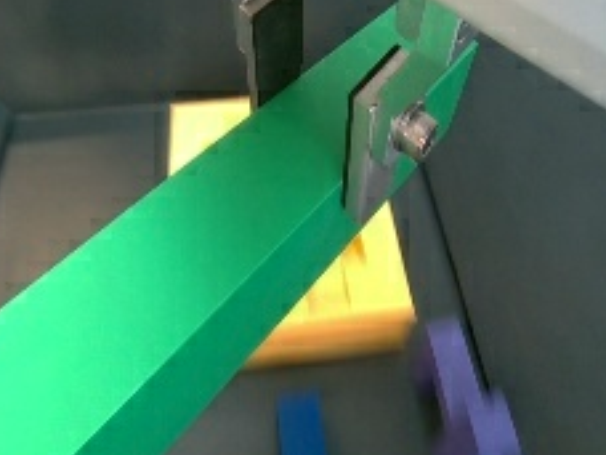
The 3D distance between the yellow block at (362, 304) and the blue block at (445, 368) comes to 8.2 cm.
